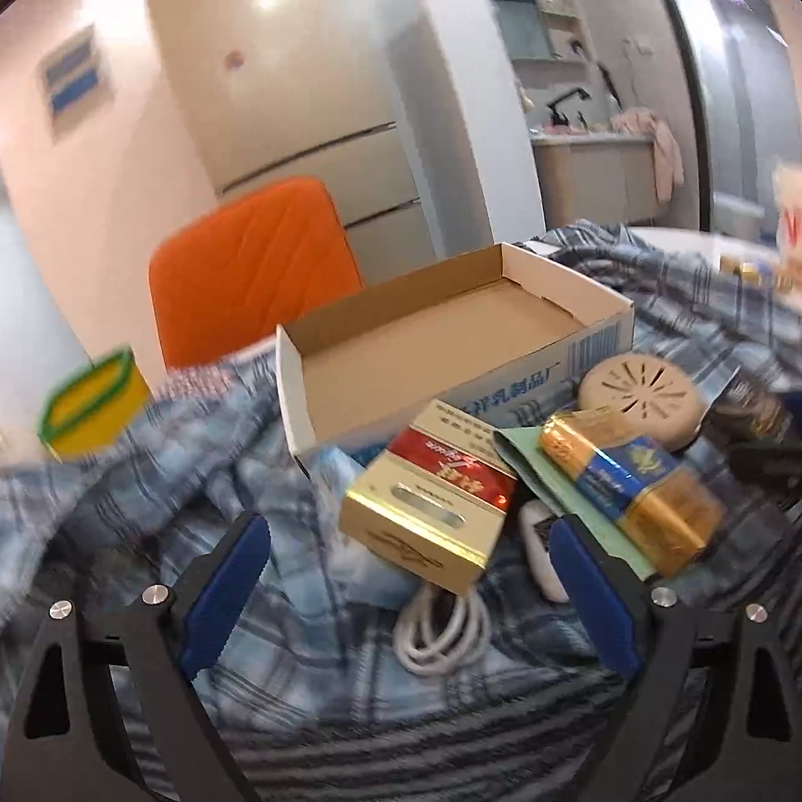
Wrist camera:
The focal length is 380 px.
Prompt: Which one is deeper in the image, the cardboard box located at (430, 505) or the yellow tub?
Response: The yellow tub is farther.

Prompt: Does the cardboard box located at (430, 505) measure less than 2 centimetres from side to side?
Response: No

